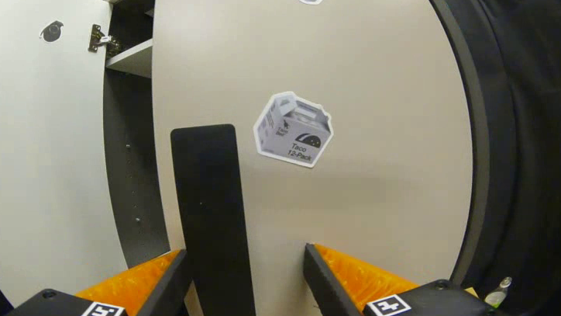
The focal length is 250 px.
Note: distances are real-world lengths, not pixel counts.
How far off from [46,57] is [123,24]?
0.681 ft

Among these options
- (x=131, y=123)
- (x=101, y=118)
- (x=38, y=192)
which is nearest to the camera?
(x=38, y=192)

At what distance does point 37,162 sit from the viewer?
21.5 centimetres

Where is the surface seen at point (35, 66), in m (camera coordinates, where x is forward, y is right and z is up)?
(0.197, -0.345, 0.145)

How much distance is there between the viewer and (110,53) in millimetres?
342

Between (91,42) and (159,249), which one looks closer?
(91,42)

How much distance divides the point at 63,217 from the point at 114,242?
11.0cm

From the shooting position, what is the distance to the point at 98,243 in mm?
298

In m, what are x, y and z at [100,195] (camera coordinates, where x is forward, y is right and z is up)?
(0.319, -0.285, -0.075)

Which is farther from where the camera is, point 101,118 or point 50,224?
point 101,118

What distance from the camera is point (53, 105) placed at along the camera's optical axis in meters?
0.240

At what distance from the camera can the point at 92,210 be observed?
30.0 centimetres

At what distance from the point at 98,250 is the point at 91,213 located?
0.074 meters

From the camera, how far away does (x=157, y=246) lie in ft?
1.438

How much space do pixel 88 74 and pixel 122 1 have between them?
201 mm

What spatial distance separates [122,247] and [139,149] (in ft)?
0.707

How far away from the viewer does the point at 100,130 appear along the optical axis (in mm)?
328

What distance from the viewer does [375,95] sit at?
15.7cm

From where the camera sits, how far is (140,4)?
0.358m

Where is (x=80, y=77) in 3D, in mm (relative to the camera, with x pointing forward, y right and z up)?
(284, -317, 145)

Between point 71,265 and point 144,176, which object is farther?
point 144,176

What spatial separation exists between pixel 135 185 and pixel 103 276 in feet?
0.678

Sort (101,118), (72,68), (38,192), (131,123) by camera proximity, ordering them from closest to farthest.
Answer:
(38,192)
(72,68)
(101,118)
(131,123)
